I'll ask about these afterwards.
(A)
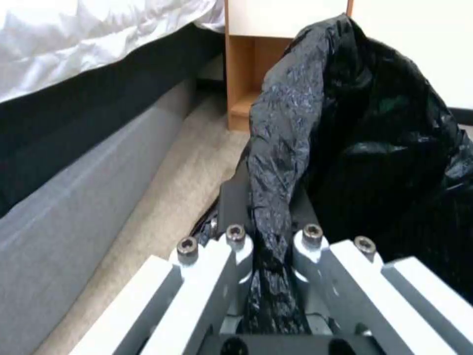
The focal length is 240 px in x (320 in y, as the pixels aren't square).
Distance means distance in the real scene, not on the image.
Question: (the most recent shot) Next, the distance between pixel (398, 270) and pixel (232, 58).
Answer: ~87.5 centimeters

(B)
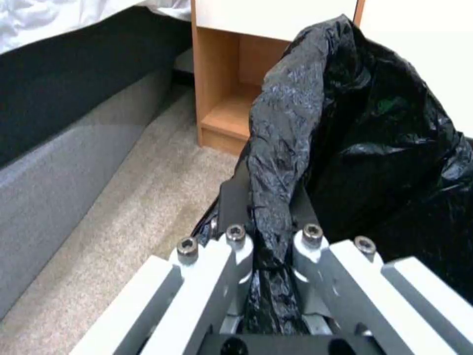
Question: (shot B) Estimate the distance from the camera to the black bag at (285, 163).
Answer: ~10.7 centimeters

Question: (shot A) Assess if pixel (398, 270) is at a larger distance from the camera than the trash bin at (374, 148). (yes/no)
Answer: no

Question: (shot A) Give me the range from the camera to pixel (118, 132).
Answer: ~56.9 centimeters

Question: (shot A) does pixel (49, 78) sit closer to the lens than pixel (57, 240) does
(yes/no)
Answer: yes

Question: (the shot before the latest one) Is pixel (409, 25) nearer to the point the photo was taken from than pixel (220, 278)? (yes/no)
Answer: no

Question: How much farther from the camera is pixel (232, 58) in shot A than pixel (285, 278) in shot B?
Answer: 78.7 centimeters

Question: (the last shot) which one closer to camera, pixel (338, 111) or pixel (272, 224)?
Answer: pixel (272, 224)

